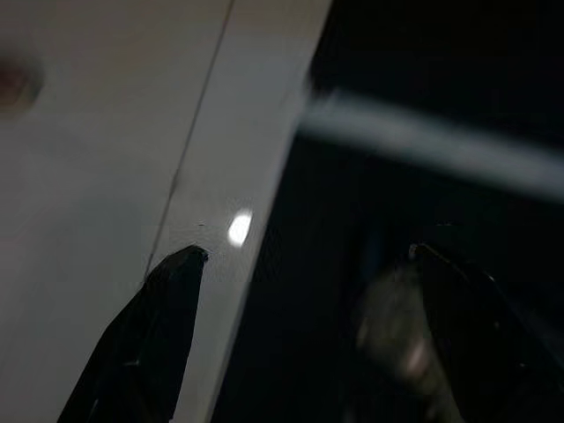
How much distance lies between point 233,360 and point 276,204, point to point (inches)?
About 10.9 inches, straight-line.

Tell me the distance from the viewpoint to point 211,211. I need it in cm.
Roughly 64.8 centimetres.

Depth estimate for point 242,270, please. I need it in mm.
I'd say 616 millimetres.

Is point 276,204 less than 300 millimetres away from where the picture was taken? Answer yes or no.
No

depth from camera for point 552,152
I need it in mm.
780 millimetres, roughly.

